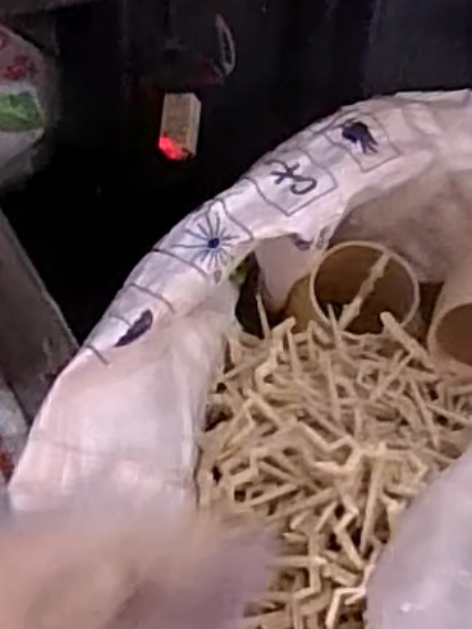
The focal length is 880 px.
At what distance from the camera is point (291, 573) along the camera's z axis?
588 mm

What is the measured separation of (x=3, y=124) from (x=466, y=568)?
2.315 feet

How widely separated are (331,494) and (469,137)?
39.1 cm

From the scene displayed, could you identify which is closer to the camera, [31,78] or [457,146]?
[457,146]

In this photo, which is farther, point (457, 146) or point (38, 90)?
point (38, 90)

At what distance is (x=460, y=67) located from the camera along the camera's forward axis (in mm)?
953

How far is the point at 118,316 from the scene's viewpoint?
596 mm

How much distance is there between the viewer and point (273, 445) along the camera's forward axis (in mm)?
637

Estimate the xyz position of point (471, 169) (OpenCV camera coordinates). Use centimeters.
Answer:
(22.3, -13.7, 83.0)

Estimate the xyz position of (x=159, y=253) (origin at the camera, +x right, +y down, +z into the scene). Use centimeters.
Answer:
(-5.5, -4.4, 62.8)

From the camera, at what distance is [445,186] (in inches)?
33.10

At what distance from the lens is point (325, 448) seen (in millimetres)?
598

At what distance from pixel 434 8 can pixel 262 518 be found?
1.890 ft

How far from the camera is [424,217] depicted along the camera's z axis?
2.832 feet

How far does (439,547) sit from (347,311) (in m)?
0.329

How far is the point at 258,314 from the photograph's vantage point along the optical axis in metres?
0.764

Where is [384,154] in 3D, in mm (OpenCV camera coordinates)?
(122, -132, 721)

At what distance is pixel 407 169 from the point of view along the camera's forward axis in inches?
29.02

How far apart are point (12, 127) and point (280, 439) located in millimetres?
515

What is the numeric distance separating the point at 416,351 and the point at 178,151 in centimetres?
26.3
